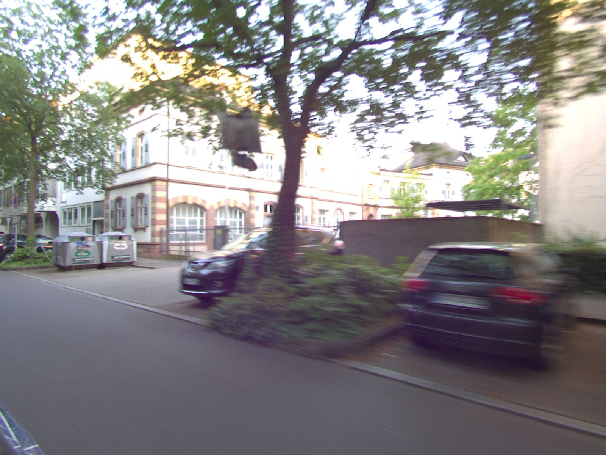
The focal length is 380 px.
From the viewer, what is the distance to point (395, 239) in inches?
453

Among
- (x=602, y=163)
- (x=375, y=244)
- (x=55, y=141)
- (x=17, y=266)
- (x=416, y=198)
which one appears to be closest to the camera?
(x=375, y=244)

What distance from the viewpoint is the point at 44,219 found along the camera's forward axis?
35228mm

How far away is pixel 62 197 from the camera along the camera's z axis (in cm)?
3204

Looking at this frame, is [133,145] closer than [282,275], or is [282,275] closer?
[282,275]

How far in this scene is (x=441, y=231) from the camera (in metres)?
10.6

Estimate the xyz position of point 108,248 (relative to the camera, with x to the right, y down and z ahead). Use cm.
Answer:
(-866, 90, 1673)

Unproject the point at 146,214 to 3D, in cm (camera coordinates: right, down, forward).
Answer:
(-902, -76, 2169)

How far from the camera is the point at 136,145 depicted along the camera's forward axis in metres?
23.0

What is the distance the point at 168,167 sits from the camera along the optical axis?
2175cm

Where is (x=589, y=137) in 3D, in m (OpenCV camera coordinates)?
(11.43, -3.48, 15.12)

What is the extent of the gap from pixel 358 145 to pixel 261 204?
1639 centimetres

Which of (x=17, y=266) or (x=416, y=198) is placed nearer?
(x=17, y=266)

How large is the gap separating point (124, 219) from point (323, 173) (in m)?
17.3

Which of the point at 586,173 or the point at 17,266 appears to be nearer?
the point at 586,173

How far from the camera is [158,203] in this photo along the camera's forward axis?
833 inches

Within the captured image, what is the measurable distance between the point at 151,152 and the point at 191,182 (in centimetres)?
276

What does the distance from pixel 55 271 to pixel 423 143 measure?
16114 mm

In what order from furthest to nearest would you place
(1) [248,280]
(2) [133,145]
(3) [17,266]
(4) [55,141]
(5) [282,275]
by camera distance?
(2) [133,145] → (4) [55,141] → (3) [17,266] → (1) [248,280] → (5) [282,275]

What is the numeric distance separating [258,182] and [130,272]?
1275cm

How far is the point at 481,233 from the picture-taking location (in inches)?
391

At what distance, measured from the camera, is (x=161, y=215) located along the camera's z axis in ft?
69.7

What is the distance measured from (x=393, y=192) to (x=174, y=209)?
23.3 metres
